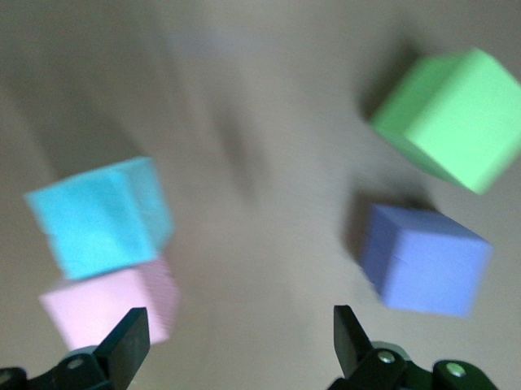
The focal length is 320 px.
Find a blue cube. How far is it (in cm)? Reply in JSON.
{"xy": [103, 217], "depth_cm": 19.2}
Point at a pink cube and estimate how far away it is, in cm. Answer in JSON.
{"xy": [85, 308], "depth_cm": 21.0}
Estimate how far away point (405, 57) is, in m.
0.230
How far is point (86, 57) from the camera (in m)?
0.226
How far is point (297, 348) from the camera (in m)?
0.301
